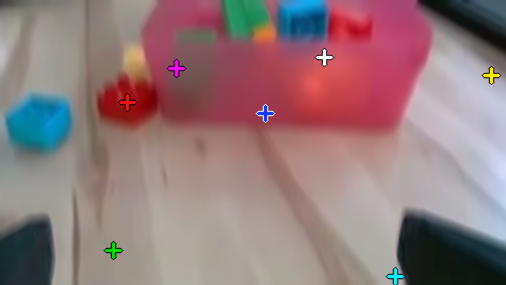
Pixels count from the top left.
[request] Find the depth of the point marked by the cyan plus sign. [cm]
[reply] Roughly 25 cm.
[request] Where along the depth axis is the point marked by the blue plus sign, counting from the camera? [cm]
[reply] Roughly 35 cm.
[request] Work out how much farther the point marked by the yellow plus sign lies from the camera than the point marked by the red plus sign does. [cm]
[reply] Roughly 7 cm.
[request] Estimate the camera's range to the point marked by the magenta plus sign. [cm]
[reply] Roughly 33 cm.
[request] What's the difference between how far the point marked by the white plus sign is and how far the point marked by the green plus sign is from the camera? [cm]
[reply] Roughly 6 cm.
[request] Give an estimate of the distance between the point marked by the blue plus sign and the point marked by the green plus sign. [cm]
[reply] Roughly 14 cm.
